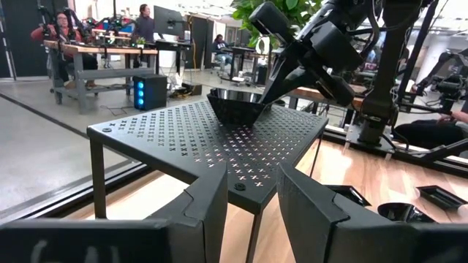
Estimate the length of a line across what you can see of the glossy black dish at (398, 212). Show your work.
Physical span: about 7.9 cm
Edges: (377, 210), (426, 214)
Span in the image = sqrt((426 - 377)^2 + (214 - 210)^2) = 49 px
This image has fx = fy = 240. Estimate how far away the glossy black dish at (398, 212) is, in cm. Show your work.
Distance from the camera = focal length * physical span / span in the image = 240 * 7.9 / 49 = 38.7 cm
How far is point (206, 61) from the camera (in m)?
4.233
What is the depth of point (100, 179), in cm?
30.6
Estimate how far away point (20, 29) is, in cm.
361.8
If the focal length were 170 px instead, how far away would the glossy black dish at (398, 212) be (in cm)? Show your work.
Distance from the camera = focal length * physical span / span in the image = 170 * 7.9 / 49 = 27.4 cm
